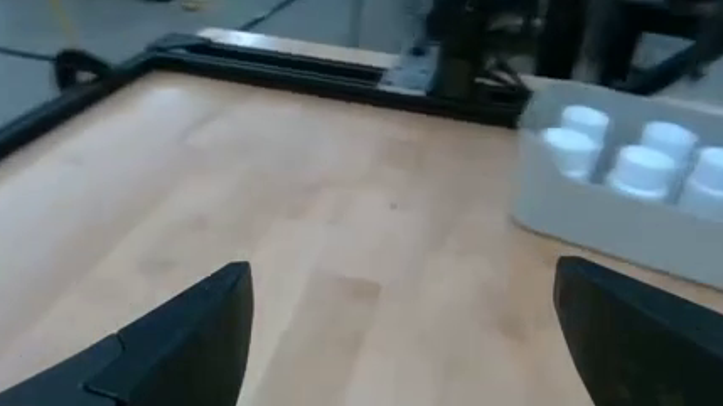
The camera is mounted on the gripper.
Q1. Which is closer: the basket near (x=649, y=238), the surface at (x=32, y=85)?
A1. basket near (x=649, y=238)

Q2. What's the depth to the surface at (x=533, y=160)? (Unit: mm)
A2. 403

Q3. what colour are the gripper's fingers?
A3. black, or very dark

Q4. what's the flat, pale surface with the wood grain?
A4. it looks like a wooden tabletop.

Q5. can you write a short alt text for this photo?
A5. a robot gripper's view of a wooden work surface with a bin of white-topped containers off to the right.

Q6. distance from camera to the surface at (x=523, y=10)? (Unit: mm)
A6. 549

Q7. From this vantage point, how far off is the surface at (x=516, y=5)? (Unit: mm)
A7. 544

